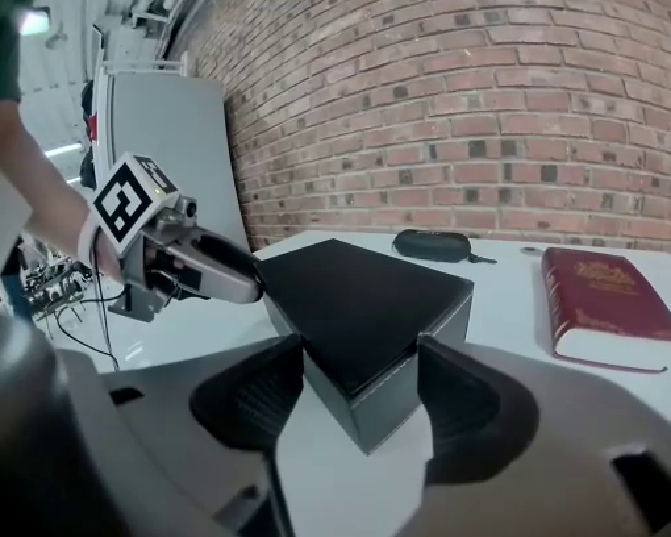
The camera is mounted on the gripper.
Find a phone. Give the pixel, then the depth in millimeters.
I don't see the phone anywhere in the frame.

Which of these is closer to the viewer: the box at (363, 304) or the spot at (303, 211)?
The box at (363, 304)

